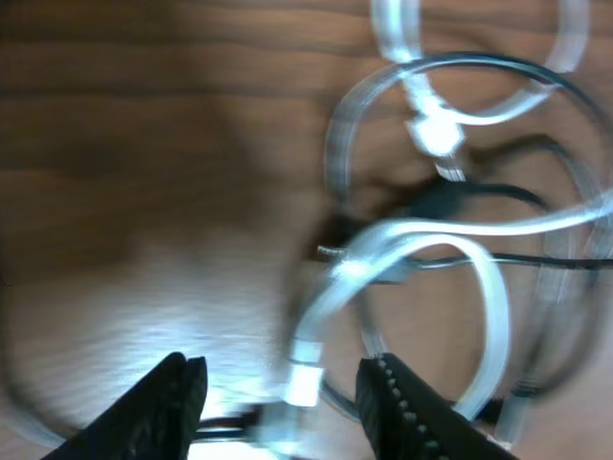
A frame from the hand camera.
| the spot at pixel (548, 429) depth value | 21.0 cm |
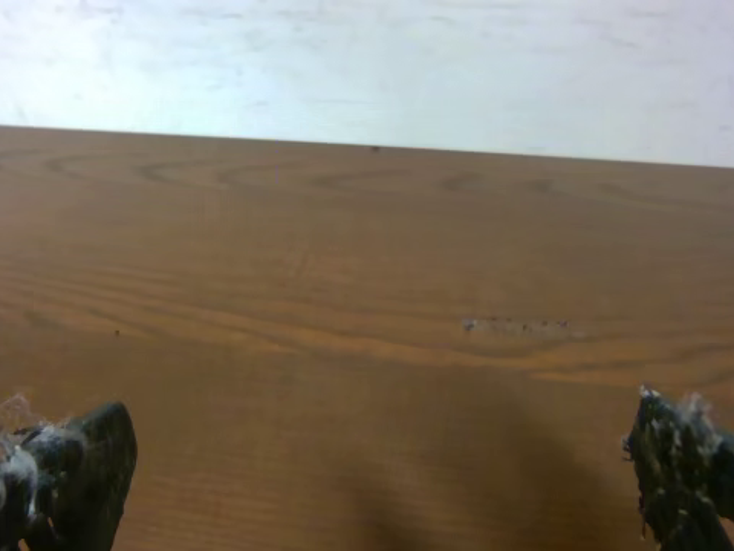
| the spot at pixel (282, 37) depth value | 53.1 cm |
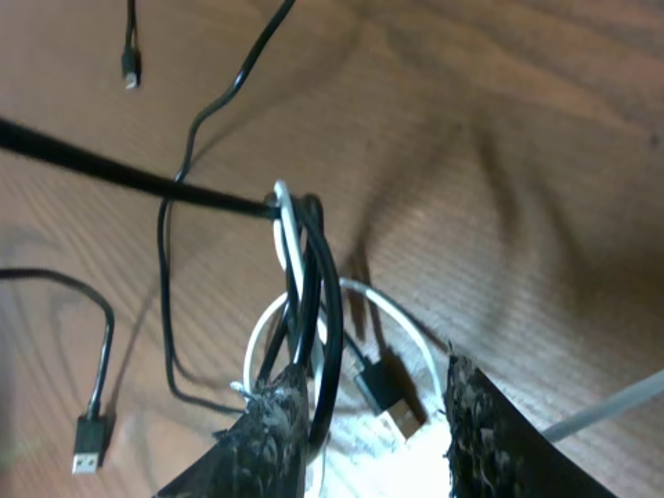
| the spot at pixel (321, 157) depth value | 19.9 cm |
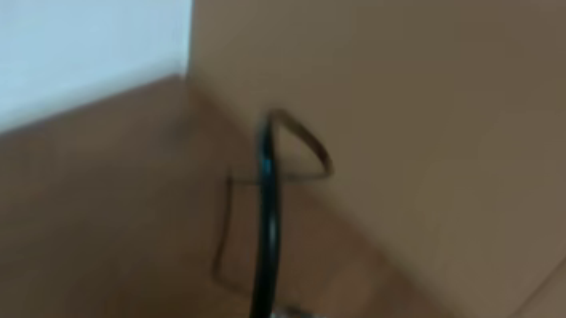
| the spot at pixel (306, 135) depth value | 48.1 cm |
